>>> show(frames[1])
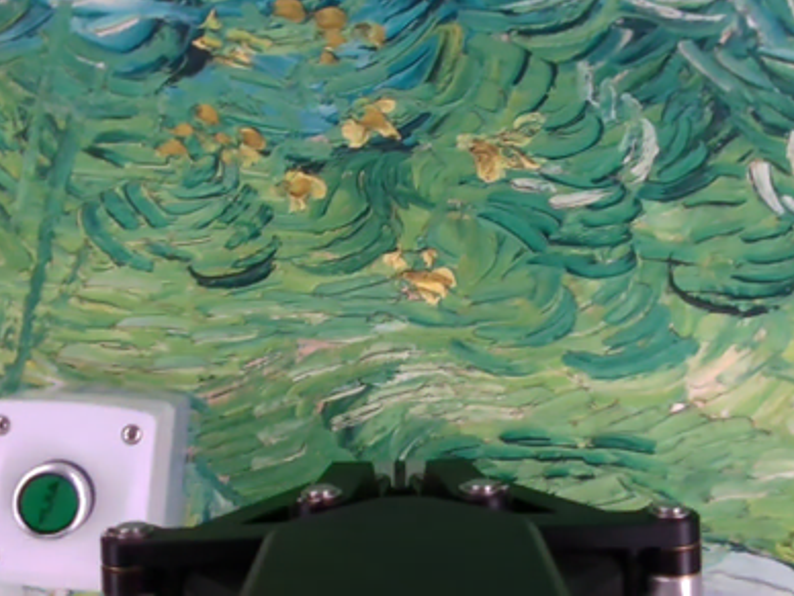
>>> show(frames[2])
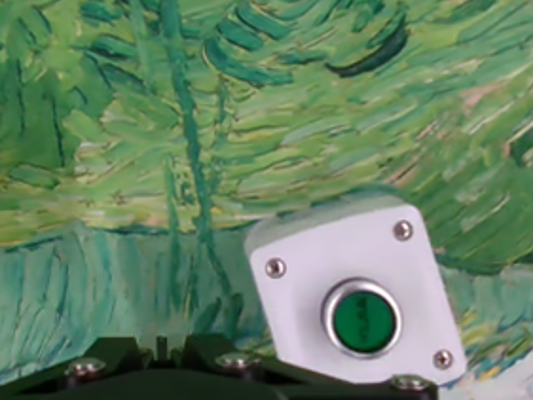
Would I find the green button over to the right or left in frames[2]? right
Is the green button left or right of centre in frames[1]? left
